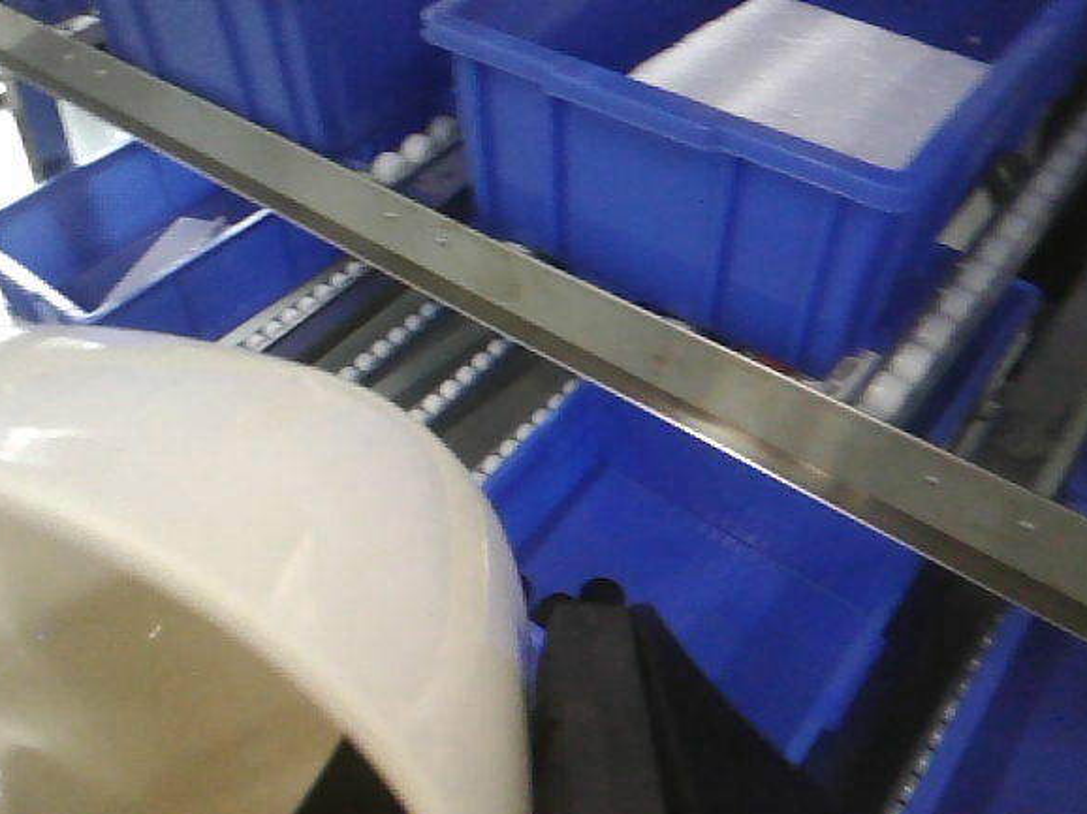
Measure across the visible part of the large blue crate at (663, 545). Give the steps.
Real size ≈ 44.7 cm
Edges: (511, 457), (870, 666)
Size in pixels = √((870 − 511)² + (666 − 457)²) = 415 px
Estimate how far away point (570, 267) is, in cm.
74.8
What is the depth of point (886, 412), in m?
0.612
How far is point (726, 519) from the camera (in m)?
1.177
